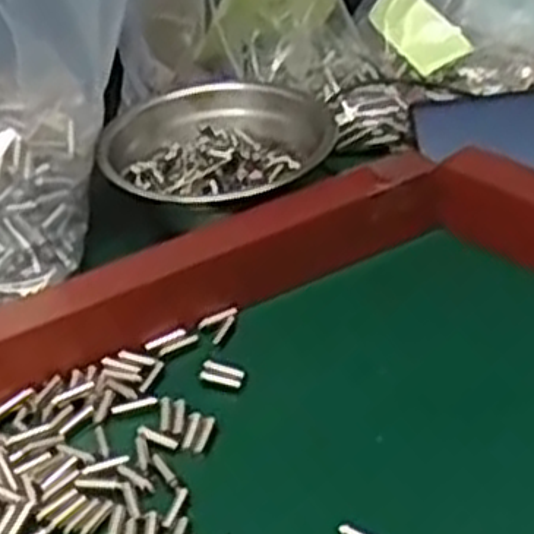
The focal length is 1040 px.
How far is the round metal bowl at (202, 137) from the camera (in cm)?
57.3
